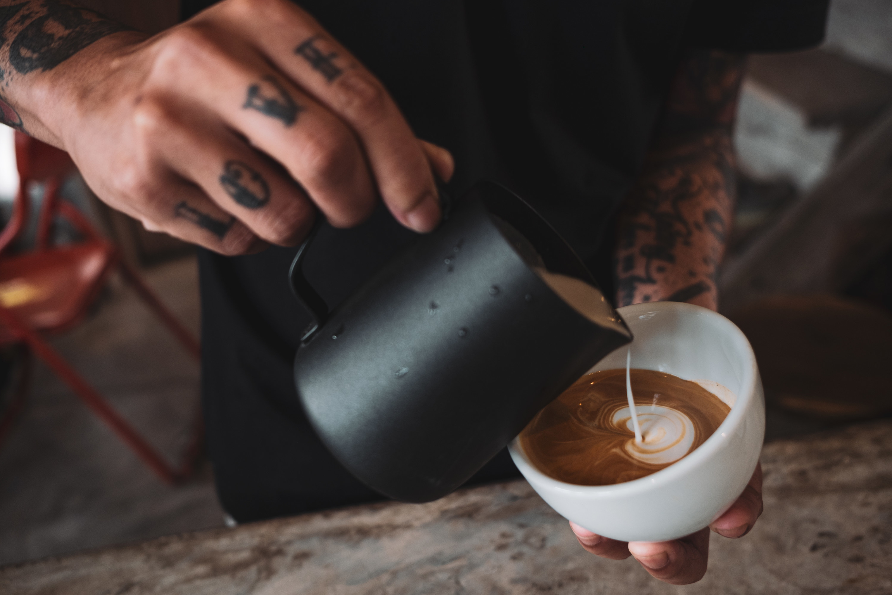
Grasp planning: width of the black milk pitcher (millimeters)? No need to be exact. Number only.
90
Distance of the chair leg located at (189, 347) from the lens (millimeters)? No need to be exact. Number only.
1017
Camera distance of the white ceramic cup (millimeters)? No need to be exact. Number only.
235
